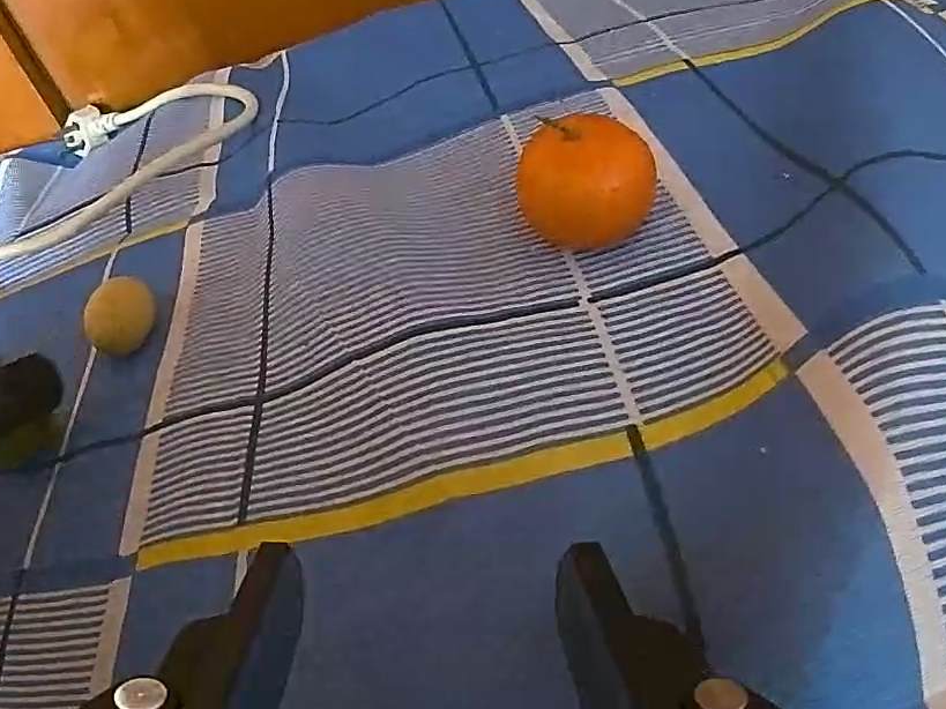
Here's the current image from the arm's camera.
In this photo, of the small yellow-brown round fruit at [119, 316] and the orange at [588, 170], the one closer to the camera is the orange.
